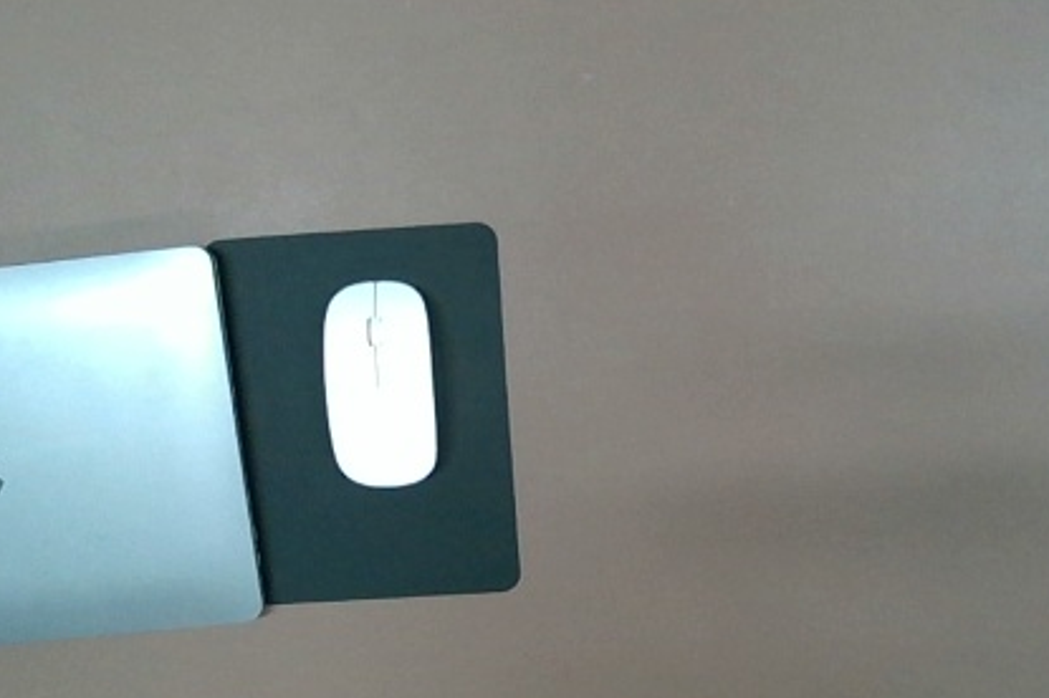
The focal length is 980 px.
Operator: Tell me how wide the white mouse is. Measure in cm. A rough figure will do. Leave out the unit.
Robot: 6
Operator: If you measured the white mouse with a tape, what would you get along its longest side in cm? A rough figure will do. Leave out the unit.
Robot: 11
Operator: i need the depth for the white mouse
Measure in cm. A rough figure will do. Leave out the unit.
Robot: 54
